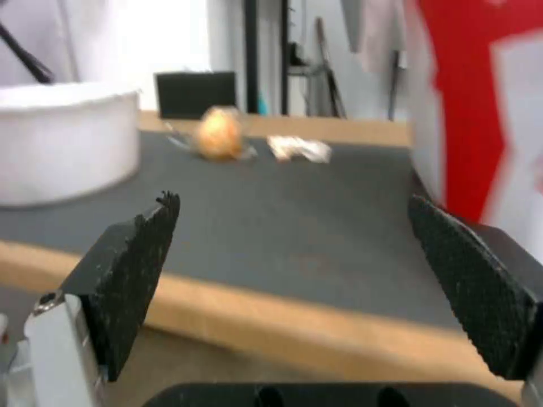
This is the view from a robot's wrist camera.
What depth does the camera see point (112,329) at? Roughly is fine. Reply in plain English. The distance from the camera to point (112,329) is 8 centimetres.
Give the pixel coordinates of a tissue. (299,148)
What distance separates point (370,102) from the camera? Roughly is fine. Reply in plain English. The distance from the camera to point (370,102) is 291 centimetres.
